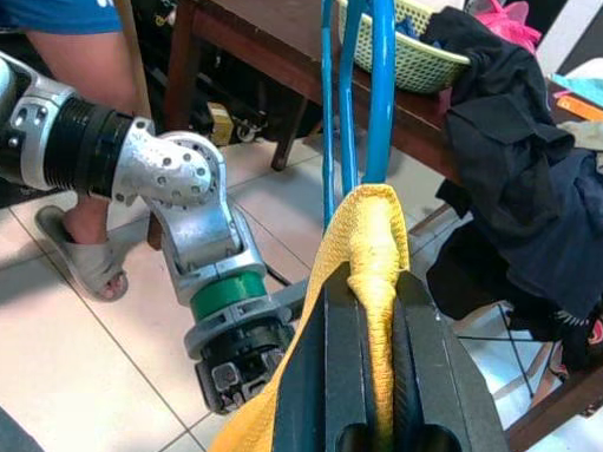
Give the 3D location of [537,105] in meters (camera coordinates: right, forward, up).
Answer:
(0.329, 0.645, 0.168)

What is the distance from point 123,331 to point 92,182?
77.3cm

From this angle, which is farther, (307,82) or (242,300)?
(307,82)

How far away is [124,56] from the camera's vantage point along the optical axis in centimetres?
78.8

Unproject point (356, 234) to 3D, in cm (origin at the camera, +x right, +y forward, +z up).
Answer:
(1.1, 9.6, -0.2)

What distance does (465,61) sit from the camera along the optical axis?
0.655m

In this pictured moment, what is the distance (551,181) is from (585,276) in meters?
0.149

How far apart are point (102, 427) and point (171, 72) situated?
65.0cm

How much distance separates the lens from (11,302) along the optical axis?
3.162 ft

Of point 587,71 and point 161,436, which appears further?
point 587,71

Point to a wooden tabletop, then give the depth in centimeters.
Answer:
[237, 11], 77.2 centimeters

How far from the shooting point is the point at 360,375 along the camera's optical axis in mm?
69

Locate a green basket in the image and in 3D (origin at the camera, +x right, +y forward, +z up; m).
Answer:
[415, 52], at (0.159, 0.647, 0.240)

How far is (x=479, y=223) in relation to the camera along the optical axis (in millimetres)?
661

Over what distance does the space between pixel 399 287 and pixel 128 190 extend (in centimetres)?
25.3

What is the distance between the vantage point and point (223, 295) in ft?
1.045

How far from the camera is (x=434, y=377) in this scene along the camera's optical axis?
0.070 m

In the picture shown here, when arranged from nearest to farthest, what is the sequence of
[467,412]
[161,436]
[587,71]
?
[467,412]
[161,436]
[587,71]

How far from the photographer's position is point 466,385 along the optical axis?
0.070 m
